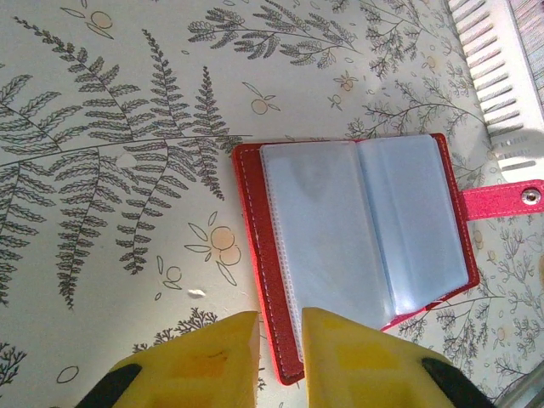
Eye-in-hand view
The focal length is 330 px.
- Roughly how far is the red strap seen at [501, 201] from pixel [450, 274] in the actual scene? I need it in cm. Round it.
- About 7 cm.
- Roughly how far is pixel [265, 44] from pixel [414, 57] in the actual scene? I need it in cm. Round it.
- About 12 cm.
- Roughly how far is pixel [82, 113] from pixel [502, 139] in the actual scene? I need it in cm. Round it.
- About 29 cm.
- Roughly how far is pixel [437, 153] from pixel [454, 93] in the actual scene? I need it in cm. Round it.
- About 8 cm.
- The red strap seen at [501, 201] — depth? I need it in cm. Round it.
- About 22 cm.
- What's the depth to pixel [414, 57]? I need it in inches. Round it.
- About 9 in.
